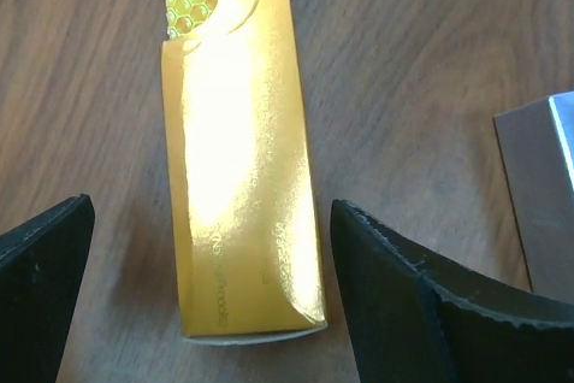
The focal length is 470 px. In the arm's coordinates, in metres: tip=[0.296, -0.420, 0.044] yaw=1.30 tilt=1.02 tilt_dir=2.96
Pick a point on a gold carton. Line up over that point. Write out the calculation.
Gold carton: pixel (229, 143)
Going straight down, the gripper lands at: (210, 211)
Offset right in the picture ~ 0.009 m
Offset up in the picture ~ 0.018 m
Picture right, in the arm's axes = (cos(yaw), sin(yaw)) = (cos(1.30), sin(1.30)) = (0.267, 0.964)
Picture up, in the arm's axes = (-sin(yaw), cos(yaw)) = (-0.964, 0.267)
Move = offset right * picture right + offset up * picture up = 0.009 * (0.267, 0.964) + 0.018 * (-0.964, 0.267) = (-0.015, 0.013) m
New position = tip + move = (0.296, -0.420) + (-0.015, 0.013) = (0.281, -0.407) m
Length of the move = sqrt((-0.015)**2 + 0.013**2) = 0.01985 m
Lined up already (within 0.02 m)? 0.01985 < 0.02, so yes
